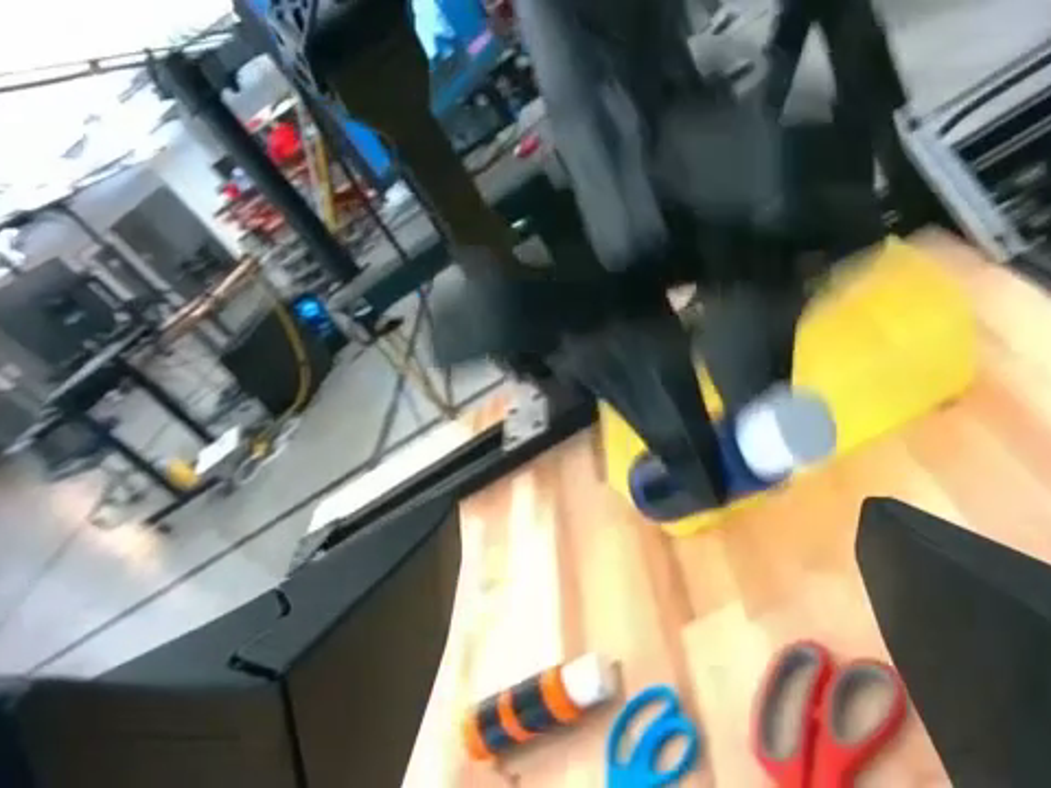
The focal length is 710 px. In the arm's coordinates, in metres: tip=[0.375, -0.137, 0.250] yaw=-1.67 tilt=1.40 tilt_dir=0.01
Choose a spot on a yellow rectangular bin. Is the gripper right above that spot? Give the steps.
Yellow rectangular bin: pixel (890, 351)
Going straight down, the gripper lands: below the picture
Offset right in the picture ≈ 0.075 m
Offset up in the picture ≈ 0.305 m
Picture right, in the arm's axes = (cos(yaw), sin(yaw)) = (cos(-1.67), sin(-1.67)) = (-0.099, -0.995)
Picture up, in the arm's axes = (-sin(yaw), cos(yaw)) = (0.995, -0.099)
Move = offset right × picture right + offset up × picture up = 0.075 × (-0.099, -0.995) + 0.305 × (0.995, -0.099) = (0.296, -0.105) m
Target = tip + move = (0.375, -0.137) + (0.296, -0.105) = (0.671, -0.242) m
Length of the move = √(0.296² + (-0.105)²) = 0.314 m
Lined up (within 0.02 m)? 0.314 ≥ 0.02, so no
